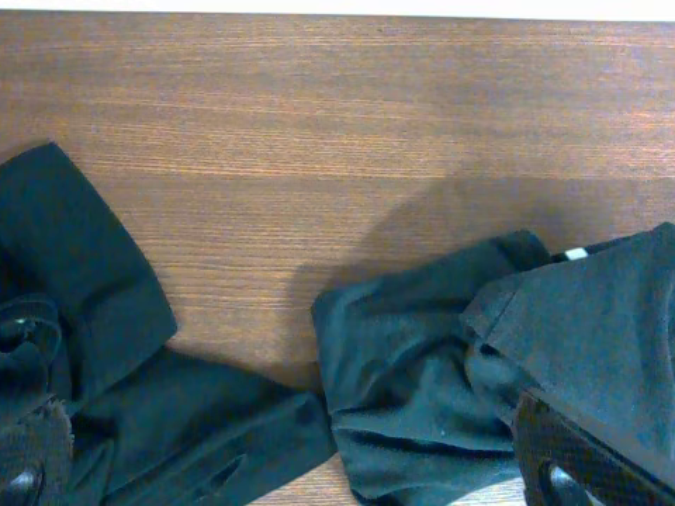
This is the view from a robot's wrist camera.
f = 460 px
Query: how far forward must the claw go to be level with the cloth at column 608, row 328
Answer in m. Return JSON.
Result: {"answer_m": 0.139}
Query: Where's the cloth at column 608, row 328 relative to the claw, left or right? Return JSON.
Result: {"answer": "right"}
